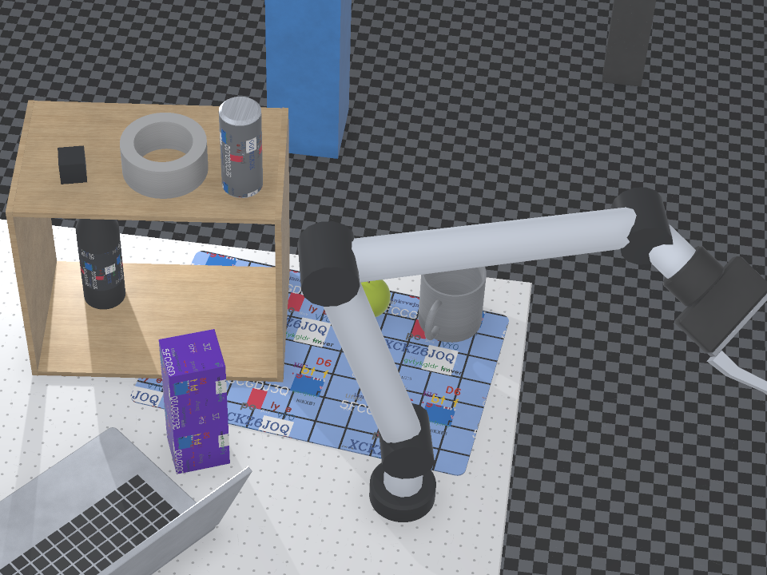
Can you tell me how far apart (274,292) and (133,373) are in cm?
24.8

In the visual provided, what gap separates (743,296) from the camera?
2.389 meters

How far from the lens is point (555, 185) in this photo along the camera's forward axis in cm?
404.8

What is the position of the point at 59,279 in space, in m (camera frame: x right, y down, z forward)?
(-0.471, -0.012, 2.752)

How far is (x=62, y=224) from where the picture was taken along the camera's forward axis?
3.925 m

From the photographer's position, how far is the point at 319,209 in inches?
156.58

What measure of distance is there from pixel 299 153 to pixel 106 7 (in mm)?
671

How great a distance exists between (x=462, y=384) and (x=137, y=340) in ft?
1.522

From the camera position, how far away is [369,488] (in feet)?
8.233

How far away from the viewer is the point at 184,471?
8.309 feet

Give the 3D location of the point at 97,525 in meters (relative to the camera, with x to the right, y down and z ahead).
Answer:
(-0.371, 0.310, 2.457)

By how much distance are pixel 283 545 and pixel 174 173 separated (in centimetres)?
50.3

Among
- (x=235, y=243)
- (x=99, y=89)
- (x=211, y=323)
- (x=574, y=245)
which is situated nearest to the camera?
(x=574, y=245)

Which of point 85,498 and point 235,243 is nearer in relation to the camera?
point 85,498

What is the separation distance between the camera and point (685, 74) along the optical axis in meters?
4.308

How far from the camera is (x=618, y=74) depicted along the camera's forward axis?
13.950 ft

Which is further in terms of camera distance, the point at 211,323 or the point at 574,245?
the point at 211,323
